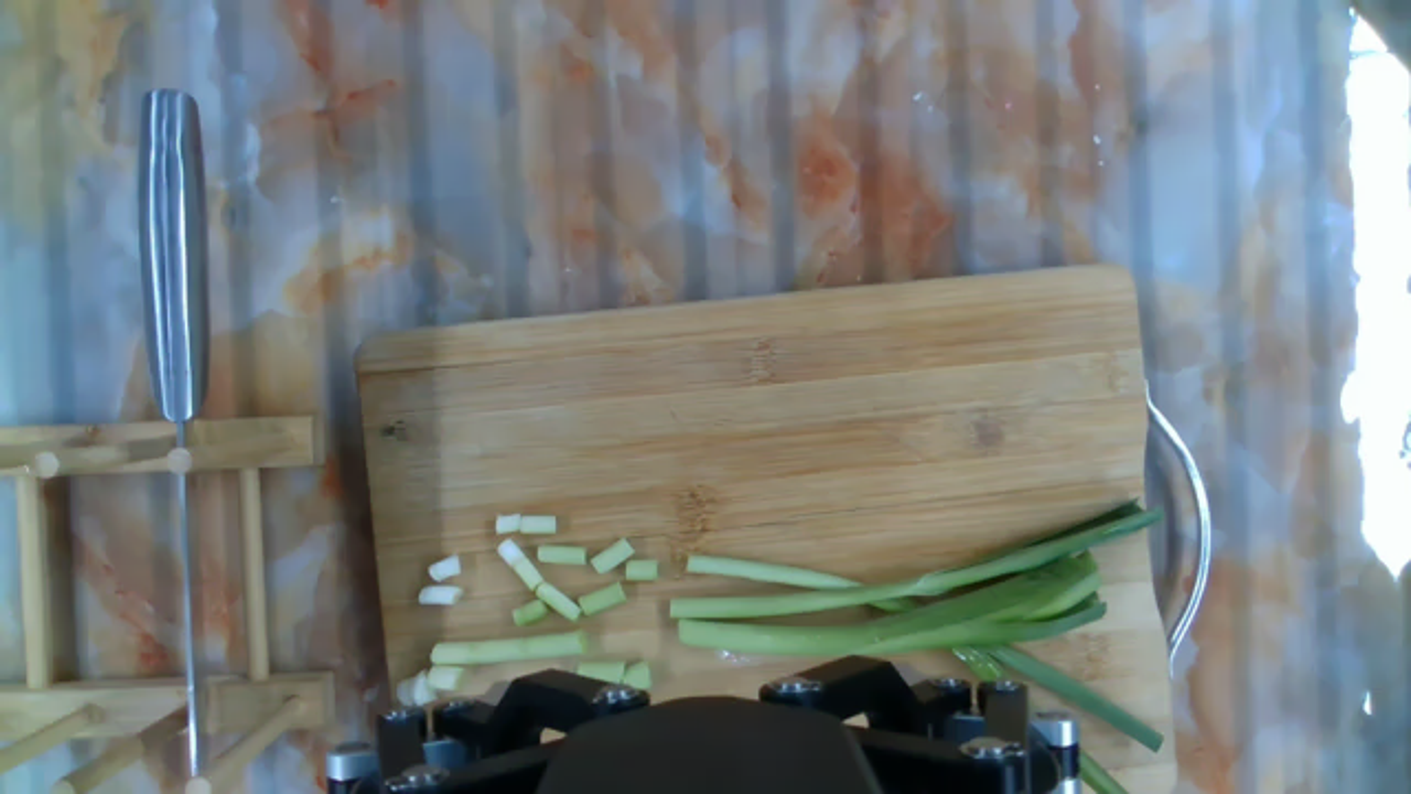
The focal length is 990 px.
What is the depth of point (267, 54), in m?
0.443
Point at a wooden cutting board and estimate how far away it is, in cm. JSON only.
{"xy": [865, 431], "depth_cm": 43.4}
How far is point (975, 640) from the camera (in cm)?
42.0
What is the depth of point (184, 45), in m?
0.442
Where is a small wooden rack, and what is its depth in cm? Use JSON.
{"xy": [261, 704], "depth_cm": 43.8}
